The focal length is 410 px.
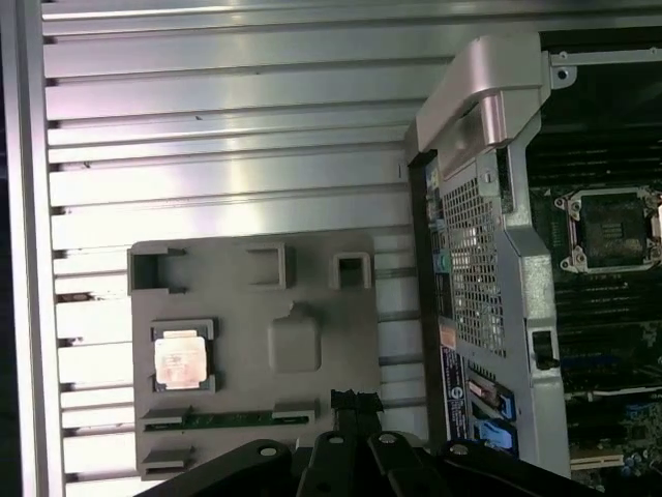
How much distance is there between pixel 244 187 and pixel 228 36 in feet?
0.471

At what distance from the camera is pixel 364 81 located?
383 mm

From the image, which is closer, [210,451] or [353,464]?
[353,464]

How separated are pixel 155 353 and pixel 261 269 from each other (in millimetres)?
113

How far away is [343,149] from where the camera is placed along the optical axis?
380 millimetres

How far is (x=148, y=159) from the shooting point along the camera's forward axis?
14.70 inches

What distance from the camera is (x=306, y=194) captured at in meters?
0.378

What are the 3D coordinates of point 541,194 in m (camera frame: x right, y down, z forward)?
(0.190, -0.054, 0.367)

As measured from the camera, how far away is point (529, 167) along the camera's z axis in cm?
36.8

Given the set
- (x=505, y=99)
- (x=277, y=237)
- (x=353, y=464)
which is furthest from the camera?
(x=277, y=237)

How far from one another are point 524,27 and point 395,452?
1.408 feet

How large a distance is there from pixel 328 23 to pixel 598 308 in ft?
1.183

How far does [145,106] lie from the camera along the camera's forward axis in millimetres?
374

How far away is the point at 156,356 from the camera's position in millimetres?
345

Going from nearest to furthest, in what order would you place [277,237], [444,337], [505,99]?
[505,99] → [444,337] → [277,237]

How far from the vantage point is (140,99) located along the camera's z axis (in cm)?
37.4

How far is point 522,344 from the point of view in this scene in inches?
8.40

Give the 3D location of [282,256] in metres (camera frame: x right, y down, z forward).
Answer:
(-0.039, 0.002, 0.329)

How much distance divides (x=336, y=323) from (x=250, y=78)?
240mm

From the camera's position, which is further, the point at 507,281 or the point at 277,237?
the point at 277,237

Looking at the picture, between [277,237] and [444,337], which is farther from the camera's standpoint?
[277,237]

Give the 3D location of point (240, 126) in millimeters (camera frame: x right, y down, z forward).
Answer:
(-84, -117, 377)

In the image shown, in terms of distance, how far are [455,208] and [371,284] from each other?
108mm
